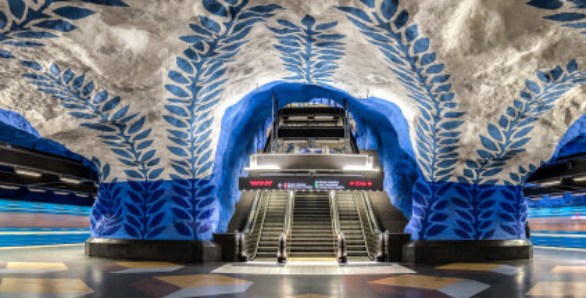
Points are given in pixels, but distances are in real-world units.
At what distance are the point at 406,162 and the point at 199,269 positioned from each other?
7.49 m

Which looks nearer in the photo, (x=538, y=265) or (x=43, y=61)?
(x=43, y=61)

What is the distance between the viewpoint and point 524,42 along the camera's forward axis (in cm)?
703

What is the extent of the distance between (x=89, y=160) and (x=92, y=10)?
609 cm

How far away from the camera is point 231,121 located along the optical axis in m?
12.1

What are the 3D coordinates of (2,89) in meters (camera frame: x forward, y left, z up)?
(8.79, 5.06, 1.04)

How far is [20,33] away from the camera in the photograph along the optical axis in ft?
22.2

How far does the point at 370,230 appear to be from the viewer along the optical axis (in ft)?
49.1

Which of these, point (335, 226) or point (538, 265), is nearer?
point (538, 265)

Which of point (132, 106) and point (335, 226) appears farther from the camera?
point (335, 226)

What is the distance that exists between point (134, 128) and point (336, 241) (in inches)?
236

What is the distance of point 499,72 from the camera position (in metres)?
8.08

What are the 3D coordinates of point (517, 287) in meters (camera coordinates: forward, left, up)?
(6.60, -3.03, -1.88)

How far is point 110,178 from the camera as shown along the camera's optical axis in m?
11.8

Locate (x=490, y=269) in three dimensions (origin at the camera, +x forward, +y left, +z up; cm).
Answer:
(920, -373, -228)

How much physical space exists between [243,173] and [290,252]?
3.65 metres

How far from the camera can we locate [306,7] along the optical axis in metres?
6.63

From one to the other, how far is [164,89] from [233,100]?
2.11 m

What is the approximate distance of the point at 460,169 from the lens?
11321mm

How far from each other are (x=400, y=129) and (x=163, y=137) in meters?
5.69

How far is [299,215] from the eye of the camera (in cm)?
1690

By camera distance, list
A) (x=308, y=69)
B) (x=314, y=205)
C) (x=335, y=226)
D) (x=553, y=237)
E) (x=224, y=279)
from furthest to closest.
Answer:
(x=553, y=237) → (x=314, y=205) → (x=335, y=226) → (x=308, y=69) → (x=224, y=279)

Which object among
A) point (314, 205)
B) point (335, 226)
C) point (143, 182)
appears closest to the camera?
point (143, 182)
